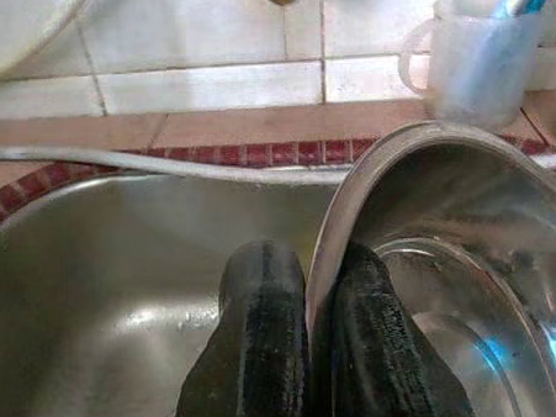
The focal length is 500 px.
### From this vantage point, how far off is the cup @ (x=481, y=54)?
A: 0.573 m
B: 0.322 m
B: 0.322 m

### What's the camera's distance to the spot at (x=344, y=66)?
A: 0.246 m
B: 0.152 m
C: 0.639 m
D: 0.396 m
D: 0.396 m

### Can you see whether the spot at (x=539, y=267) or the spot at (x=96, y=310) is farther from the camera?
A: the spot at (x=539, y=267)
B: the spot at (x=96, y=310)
B: the spot at (x=96, y=310)

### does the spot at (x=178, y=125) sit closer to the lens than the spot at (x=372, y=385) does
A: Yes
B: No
B: No

